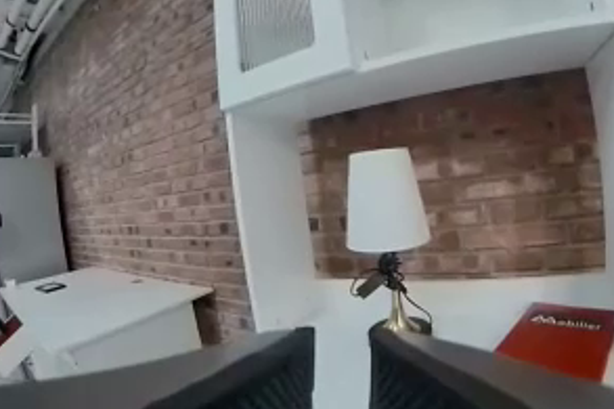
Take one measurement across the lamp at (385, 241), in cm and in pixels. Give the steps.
True size ≈ 14.1 cm
Edges: (348, 241), (428, 241)
Size in the image = 428 − 348 = 80 px
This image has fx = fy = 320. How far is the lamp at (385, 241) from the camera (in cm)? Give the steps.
Distance from the camera = focal length × true size ÷ size in the image = 320 × 14.1 ÷ 80 = 56.4 cm
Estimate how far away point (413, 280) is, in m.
0.789
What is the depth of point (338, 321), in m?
0.718
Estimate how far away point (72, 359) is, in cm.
64.7
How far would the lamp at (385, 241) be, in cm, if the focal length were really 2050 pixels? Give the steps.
Distance from the camera = focal length × true size ÷ size in the image = 2050 × 14.1 ÷ 80 = 361.3 cm
